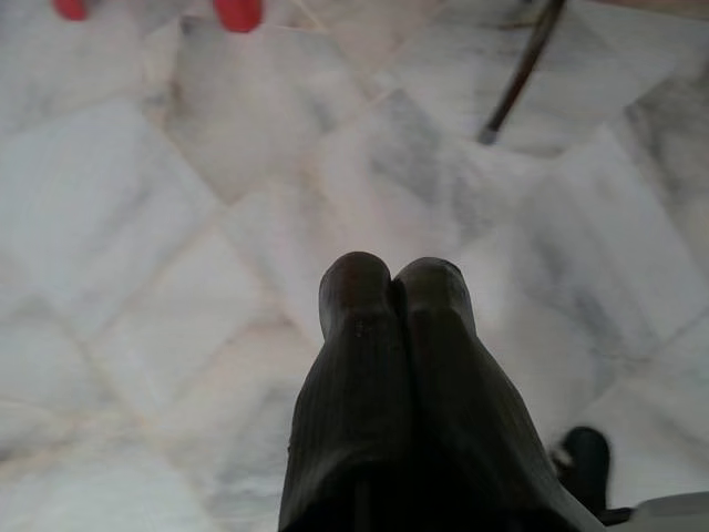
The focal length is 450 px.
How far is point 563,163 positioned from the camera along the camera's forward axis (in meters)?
0.697

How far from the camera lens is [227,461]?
608mm

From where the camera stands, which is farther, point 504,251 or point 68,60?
point 68,60

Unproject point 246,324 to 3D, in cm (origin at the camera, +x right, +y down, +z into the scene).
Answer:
(-15.9, 8.6, 64.4)

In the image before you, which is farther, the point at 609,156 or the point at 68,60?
the point at 68,60

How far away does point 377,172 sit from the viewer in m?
0.680

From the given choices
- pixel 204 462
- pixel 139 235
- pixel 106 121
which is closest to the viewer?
pixel 204 462

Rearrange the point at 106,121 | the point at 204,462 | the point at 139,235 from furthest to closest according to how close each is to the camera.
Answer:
the point at 106,121 → the point at 139,235 → the point at 204,462

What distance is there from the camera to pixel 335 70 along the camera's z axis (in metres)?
0.727

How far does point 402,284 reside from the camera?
0.086 m

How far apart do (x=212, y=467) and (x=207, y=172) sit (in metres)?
0.428

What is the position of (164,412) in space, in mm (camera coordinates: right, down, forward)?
(-269, 208, 621)

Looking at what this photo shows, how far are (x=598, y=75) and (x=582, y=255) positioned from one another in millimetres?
364

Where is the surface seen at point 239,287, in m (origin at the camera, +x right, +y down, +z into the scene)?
(-0.171, 0.034, 0.653)

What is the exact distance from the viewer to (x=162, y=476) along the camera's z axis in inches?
23.78

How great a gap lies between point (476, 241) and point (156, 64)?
2.001ft

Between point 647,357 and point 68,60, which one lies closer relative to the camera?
point 647,357

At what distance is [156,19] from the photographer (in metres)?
0.778

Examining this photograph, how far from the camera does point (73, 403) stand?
0.625 m

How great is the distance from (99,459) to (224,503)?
0.185m

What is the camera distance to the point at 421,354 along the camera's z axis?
6.4 centimetres

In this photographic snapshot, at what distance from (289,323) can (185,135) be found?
0.343 m

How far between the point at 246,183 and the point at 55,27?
0.507 meters
